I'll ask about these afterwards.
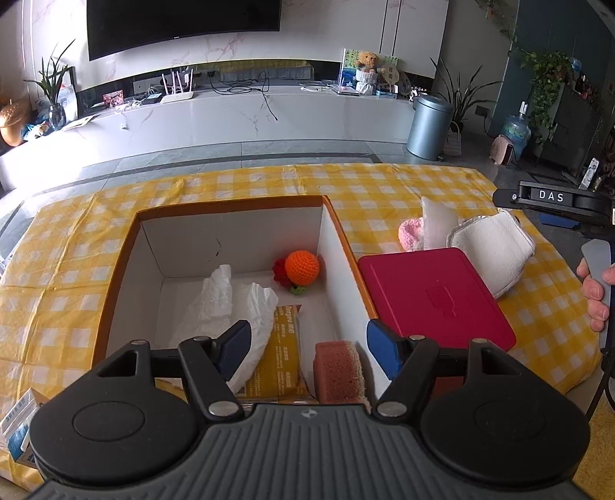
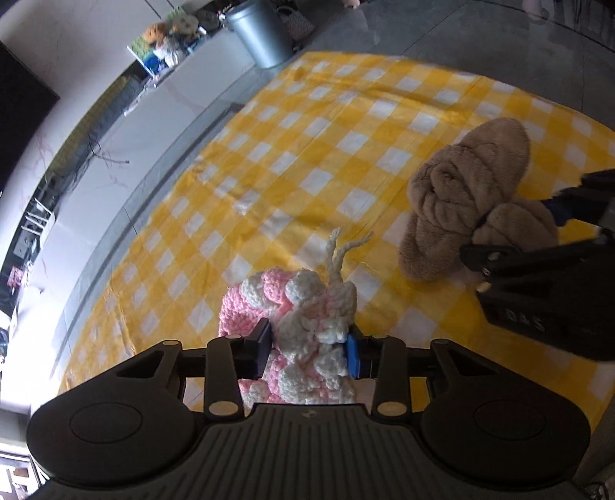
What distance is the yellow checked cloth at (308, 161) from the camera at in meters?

about 0.300 meters

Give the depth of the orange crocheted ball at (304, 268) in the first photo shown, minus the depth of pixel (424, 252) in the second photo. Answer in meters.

0.139 meters

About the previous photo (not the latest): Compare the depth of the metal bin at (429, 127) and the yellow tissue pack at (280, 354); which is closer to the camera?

the yellow tissue pack

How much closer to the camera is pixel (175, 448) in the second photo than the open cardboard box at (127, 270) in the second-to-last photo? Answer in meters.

0.185 meters

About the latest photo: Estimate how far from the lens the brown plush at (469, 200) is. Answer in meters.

about 0.159 meters

